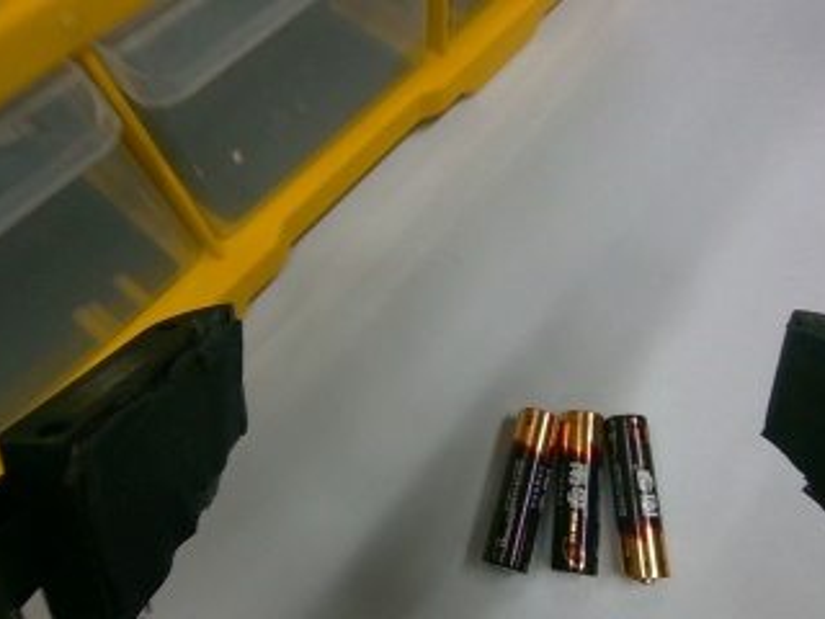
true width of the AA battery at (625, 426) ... 1.3 centimeters
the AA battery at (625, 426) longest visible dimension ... 4.8 centimeters
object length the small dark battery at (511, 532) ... 4.7 centimeters
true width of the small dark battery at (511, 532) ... 1.3 centimeters
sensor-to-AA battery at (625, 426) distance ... 17.9 centimeters
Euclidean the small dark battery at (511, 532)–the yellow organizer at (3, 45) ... 16.4 centimeters
